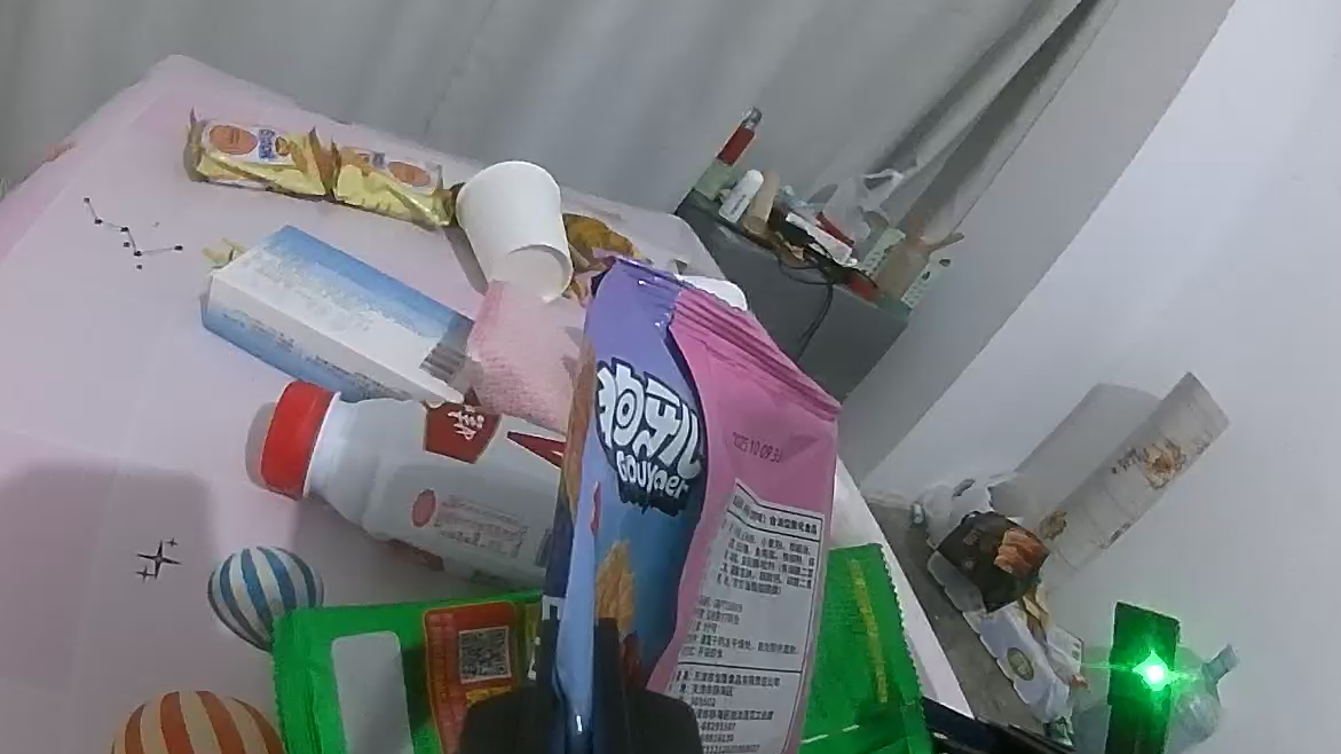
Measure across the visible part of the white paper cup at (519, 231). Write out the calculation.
True span ≈ 6.1 cm
Edges: (468, 240), (562, 225)
Apparent span = √((562 − 468)² + (240 − 225)²) = 95 px
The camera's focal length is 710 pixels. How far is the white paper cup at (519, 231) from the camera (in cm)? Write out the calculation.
Depth = focal length × true span / apparent span = 710 × 6.1 / 95 = 45.6 cm
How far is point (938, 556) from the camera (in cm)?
149.1
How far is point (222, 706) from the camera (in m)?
0.188
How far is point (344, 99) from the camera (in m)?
0.971
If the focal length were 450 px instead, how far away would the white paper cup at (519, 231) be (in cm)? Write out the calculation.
Depth = focal length × true span / apparent span = 450 × 6.1 / 95 = 28.9 cm
